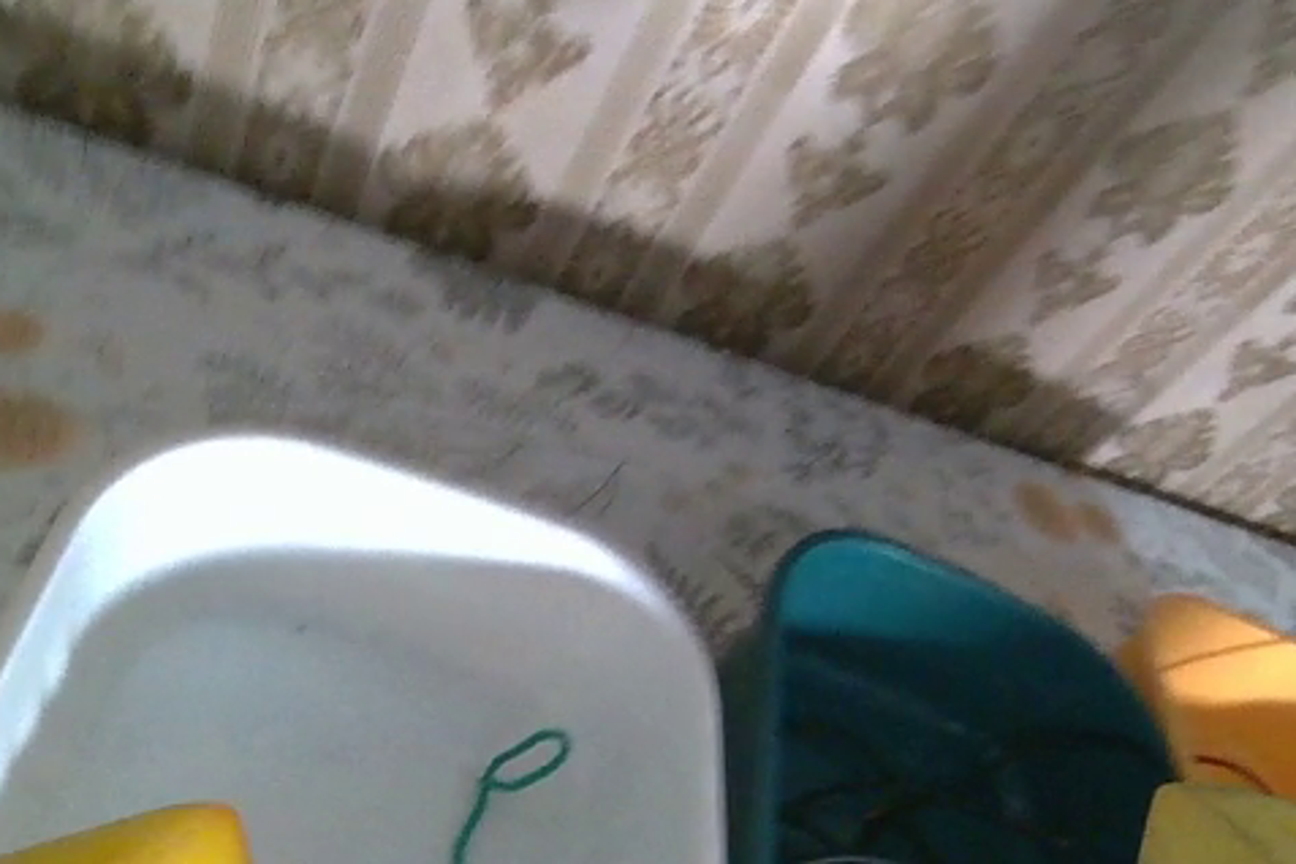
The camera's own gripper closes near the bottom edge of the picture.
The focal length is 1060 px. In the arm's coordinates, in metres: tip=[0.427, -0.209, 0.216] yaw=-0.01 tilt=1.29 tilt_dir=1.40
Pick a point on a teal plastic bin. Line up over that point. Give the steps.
Teal plastic bin: pixel (884, 585)
Spot straight below the gripper: below the image
Error right in the image ≈ 0.155 m
Error up in the image ≈ 0.190 m
Image right, in the arm's axes = (cos(yaw), sin(yaw)) = (cos(-0.01), sin(-0.01)) = (1.000, -0.010)
Image up, in the arm's axes = (-sin(yaw), cos(yaw)) = (0.010, 1.000)
Move = error right × image right + error up × image up = 0.155 × (1.000, -0.010) + 0.190 × (0.010, 1.000) = (0.157, 0.188) m
Goal = tip + move = (0.427, -0.209) + (0.157, 0.188) = (0.584, -0.021) m
Length of the move = √(0.157² + 0.188²) = 0.245 m
Lined up before the move (within 0.02 m)? 0.245 ≥ 0.02, so no
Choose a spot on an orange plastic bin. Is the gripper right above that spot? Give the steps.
Orange plastic bin: pixel (1237, 680)
Spot straight below the gripper: below the image
Error right in the image ≈ 0.359 m
Error up in the image ≈ 0.222 m
Image right, in the arm's axes = (cos(yaw), sin(yaw)) = (cos(-0.01), sin(-0.01)) = (1.000, -0.010)
Image up, in the arm's axes = (-sin(yaw), cos(yaw)) = (0.010, 1.000)
Move = error right × image right + error up × image up = 0.359 × (1.000, -0.010) + 0.222 × (0.010, 1.000) = (0.361, 0.218) m
Goal = tip + move = (0.427, -0.209) + (0.361, 0.218) = (0.788, 0.009) m
Length of the move = √(0.361² + 0.218²) = 0.422 m
Lined up (within 0.02 m)? 0.422 ≥ 0.02, so no
